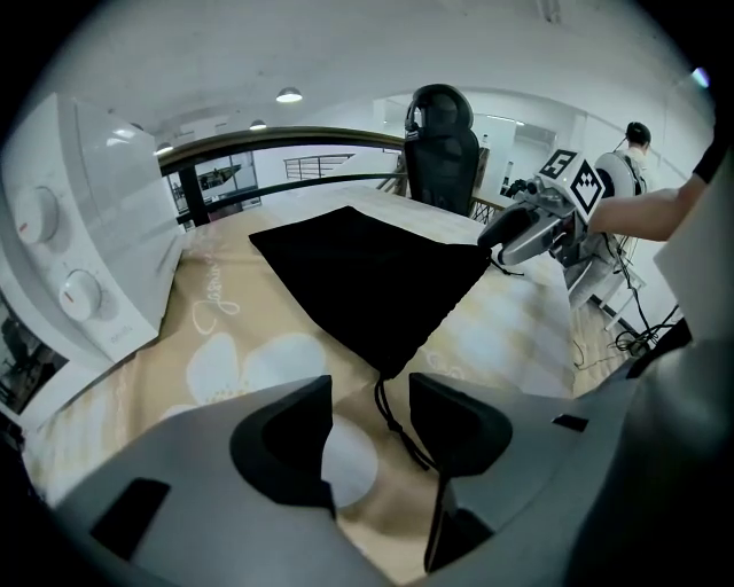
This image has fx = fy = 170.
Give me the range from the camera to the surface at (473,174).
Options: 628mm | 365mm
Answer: 365mm
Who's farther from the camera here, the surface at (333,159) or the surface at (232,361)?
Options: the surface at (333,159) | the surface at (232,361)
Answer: the surface at (333,159)
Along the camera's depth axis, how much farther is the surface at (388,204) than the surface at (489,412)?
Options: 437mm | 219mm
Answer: 437mm
